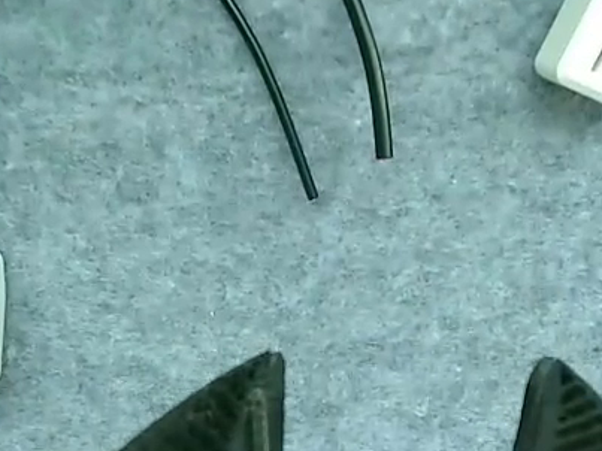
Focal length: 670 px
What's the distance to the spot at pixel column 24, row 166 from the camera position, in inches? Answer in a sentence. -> The camera is 8.3 in from the spot at pixel column 24, row 166.
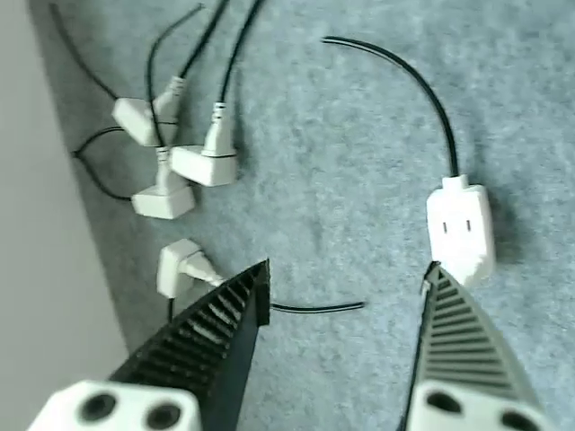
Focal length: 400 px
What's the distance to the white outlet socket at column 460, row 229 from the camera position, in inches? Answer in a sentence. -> The camera is 8.7 in from the white outlet socket at column 460, row 229.
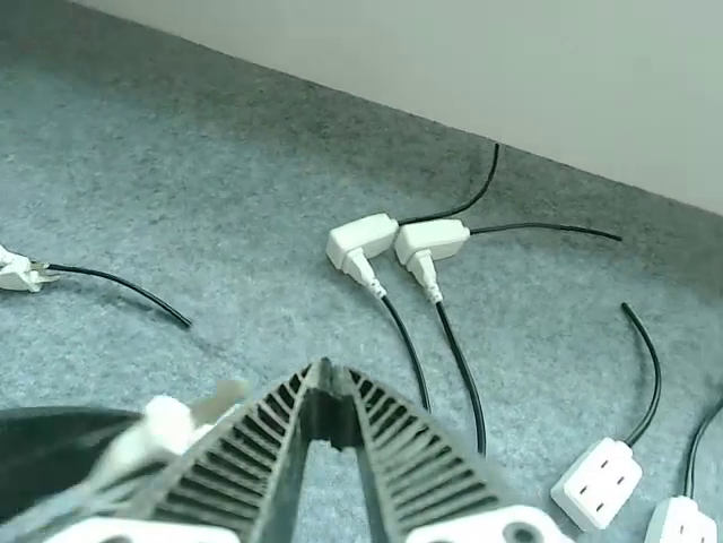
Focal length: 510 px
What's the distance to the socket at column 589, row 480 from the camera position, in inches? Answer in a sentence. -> The camera is 11.3 in from the socket at column 589, row 480.
